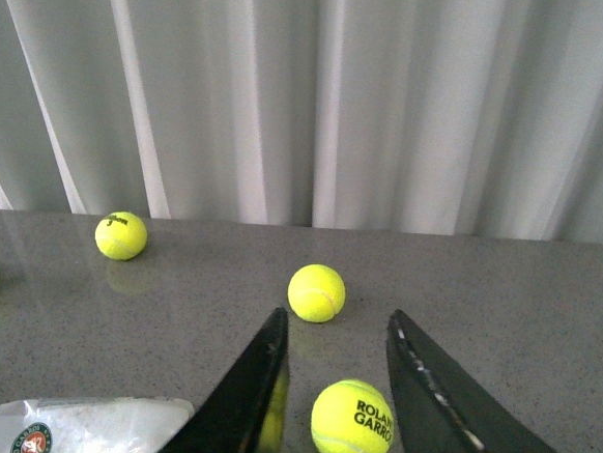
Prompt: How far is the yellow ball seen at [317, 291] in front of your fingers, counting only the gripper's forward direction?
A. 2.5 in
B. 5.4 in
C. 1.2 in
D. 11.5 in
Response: D

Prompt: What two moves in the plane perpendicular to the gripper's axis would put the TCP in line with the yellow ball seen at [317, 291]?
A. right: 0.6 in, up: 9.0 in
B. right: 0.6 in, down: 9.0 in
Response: B

